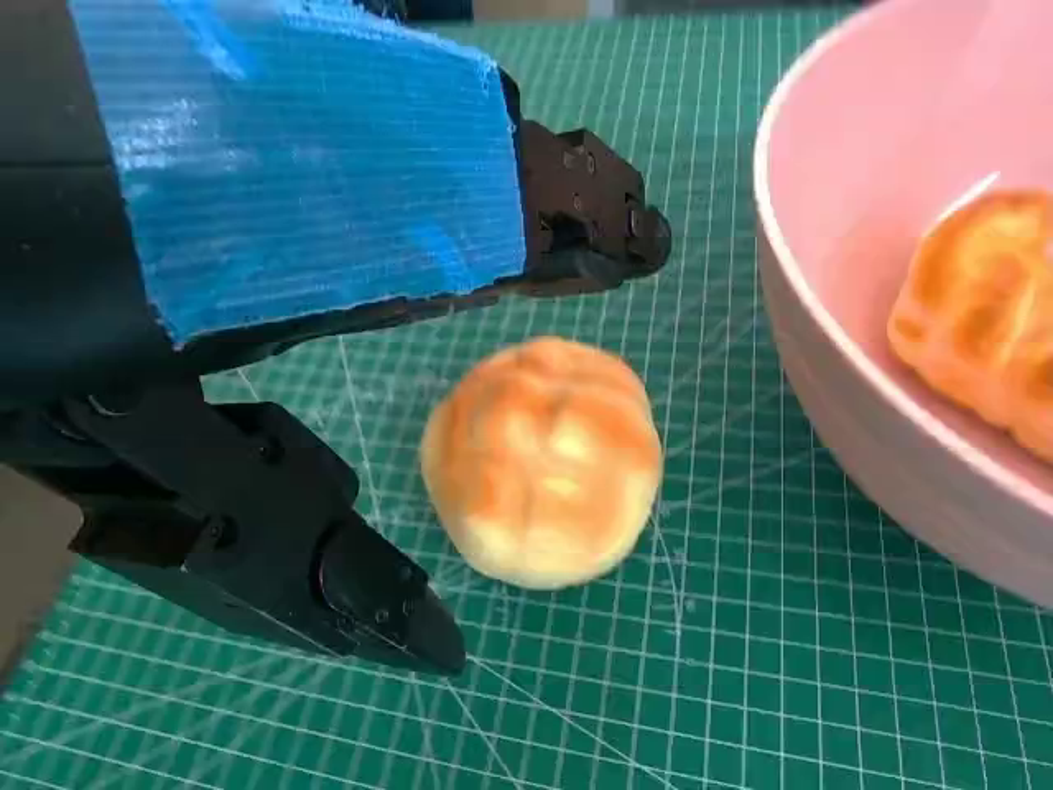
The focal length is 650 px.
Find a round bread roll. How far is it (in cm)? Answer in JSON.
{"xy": [543, 461], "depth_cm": 17.5}
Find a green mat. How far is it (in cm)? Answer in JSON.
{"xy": [741, 690], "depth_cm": 18.0}
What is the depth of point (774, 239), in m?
0.137
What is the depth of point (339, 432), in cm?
24.8
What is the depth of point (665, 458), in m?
0.223
